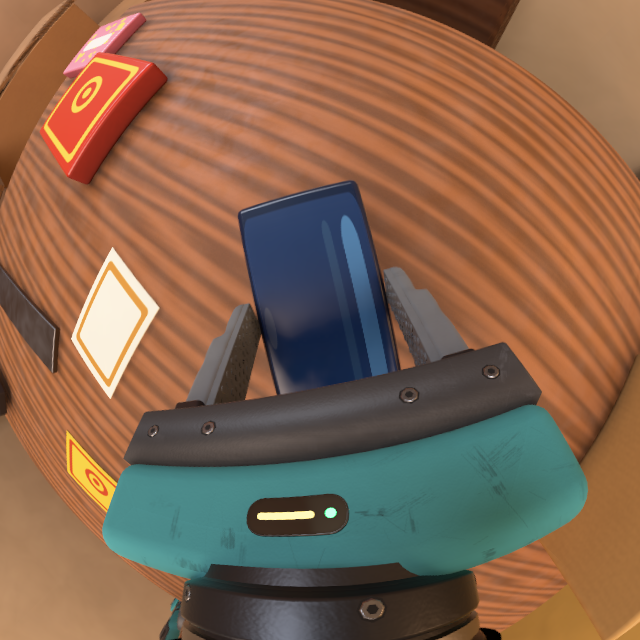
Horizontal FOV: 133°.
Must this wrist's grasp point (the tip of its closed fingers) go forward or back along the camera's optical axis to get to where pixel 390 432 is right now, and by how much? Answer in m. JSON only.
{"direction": "back", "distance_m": 0.101}

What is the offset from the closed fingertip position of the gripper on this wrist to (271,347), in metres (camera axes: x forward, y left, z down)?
(0.001, 0.027, 0.026)

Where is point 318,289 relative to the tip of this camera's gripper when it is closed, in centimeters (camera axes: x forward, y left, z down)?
(-0.4, 0.0, -0.6)

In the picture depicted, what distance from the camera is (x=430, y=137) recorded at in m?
0.247

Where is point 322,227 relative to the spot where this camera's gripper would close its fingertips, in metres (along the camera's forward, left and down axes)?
(-0.007, -0.002, -0.040)

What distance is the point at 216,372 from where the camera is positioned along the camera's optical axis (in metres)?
0.104

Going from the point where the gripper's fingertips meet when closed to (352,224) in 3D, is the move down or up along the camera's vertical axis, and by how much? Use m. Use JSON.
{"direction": "up", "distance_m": 0.041}

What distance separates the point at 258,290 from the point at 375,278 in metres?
0.065

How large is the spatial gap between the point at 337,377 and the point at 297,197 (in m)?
0.104

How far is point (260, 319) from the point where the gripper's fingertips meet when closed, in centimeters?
3.5

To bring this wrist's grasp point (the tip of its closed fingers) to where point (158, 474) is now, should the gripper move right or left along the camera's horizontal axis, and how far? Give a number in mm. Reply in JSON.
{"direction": "left", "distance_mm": 39}

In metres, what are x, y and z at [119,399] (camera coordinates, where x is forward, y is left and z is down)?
(0.317, 0.292, 0.116)

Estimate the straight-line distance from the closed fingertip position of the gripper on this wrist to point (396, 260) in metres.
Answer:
0.142

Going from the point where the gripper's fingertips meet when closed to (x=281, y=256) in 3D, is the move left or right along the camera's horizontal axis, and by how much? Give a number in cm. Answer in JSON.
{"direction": "left", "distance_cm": 2.1}

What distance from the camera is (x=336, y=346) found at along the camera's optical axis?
5.86 inches

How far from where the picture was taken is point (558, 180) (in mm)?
227

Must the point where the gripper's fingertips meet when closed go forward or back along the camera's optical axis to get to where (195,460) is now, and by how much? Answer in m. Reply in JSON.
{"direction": "back", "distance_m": 0.097}

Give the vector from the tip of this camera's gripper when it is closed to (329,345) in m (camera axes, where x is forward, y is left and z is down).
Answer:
(-0.003, -0.006, 0.024)

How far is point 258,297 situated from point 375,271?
2.59 inches

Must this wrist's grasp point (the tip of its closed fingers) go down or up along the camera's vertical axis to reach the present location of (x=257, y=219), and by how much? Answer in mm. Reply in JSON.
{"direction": "up", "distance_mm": 47}
